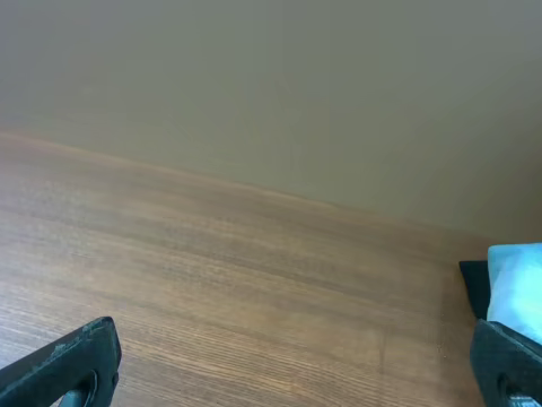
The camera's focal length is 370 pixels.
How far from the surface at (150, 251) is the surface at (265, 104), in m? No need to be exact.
Close to 0.29 meters.
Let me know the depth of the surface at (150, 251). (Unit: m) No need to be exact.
Its depth is about 0.44 meters.
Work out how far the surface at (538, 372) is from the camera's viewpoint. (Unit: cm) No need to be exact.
Around 7 centimeters.
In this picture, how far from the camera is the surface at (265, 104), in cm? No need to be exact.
Around 58 centimeters.
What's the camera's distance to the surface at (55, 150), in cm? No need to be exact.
Roughly 67 centimeters.
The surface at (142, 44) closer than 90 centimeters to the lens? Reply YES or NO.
YES.
